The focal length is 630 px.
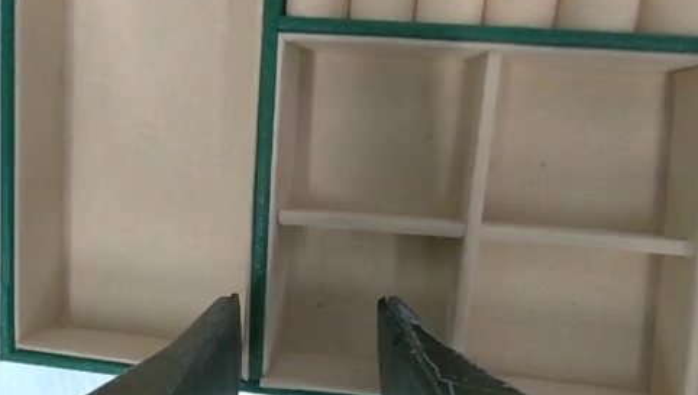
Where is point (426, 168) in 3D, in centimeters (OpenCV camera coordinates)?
(1.9, -0.7, 15.9)

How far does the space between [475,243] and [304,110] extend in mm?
53

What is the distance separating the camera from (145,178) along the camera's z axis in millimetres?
167

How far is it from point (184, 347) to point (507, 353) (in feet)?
0.302

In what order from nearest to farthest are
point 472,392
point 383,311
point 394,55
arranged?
point 472,392 < point 383,311 < point 394,55

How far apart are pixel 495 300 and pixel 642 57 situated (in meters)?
0.066

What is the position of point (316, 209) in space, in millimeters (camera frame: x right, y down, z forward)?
(-9, 3, 161)

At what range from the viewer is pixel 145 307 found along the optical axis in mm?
169

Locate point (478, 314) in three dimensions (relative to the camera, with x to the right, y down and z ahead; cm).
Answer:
(3.3, 3.1, 16.3)

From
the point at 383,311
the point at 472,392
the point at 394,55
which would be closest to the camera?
the point at 472,392

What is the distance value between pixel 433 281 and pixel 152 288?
7.6 centimetres

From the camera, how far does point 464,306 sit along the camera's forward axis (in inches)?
5.86

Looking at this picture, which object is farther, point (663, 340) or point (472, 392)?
point (663, 340)

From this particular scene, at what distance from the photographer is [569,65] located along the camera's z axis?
0.499 ft

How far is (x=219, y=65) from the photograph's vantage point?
6.40 inches

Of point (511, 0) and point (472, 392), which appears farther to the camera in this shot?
point (511, 0)

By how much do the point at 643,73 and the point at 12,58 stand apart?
15.1 cm

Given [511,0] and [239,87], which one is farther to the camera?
[239,87]

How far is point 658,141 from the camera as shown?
15.5cm

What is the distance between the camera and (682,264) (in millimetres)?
147

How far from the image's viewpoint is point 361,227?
0.491ft

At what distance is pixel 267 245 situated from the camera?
0.146 metres
